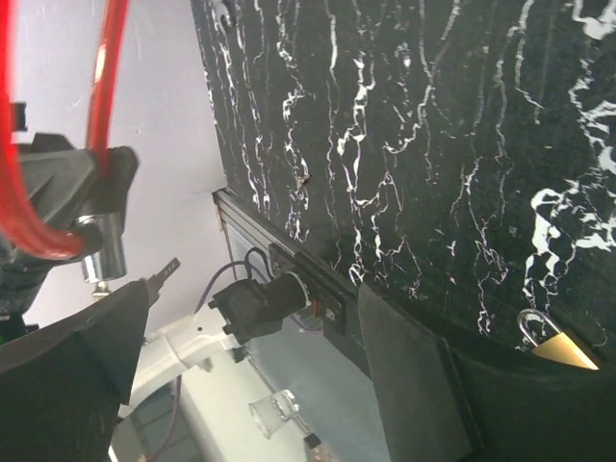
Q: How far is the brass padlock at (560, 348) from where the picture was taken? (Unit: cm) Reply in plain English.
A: I'd say 29.9 centimetres.
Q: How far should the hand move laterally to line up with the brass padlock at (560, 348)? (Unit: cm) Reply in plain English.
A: That's 22.7 centimetres right.
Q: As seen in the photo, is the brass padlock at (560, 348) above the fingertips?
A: No.
